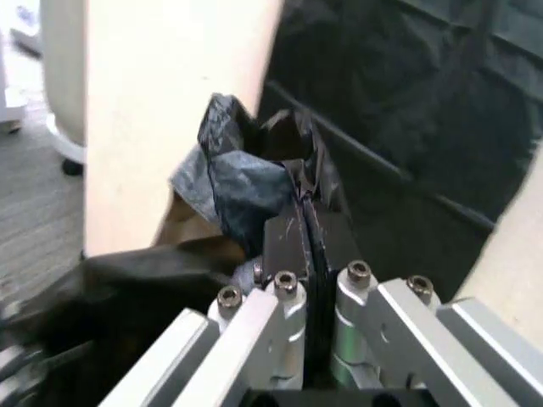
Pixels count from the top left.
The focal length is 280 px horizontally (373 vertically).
camera to the spot at pixel <76, 174> distance pls
Give it in m.
0.967

How far off is the spot at pixel <433, 275> from whoever took this picture? Give it in m.
0.332

Depth of the spot at pixel <484, 118> from the viewer? Give it in m.
0.276

Please compute the straight-line distance between the spot at pixel <484, 118> and the spot at pixel <448, 271>. Give it in m.
0.135

How much is the distance from the spot at pixel <76, 174> to the spot at pixel <383, 104>? Give it in m.
1.043

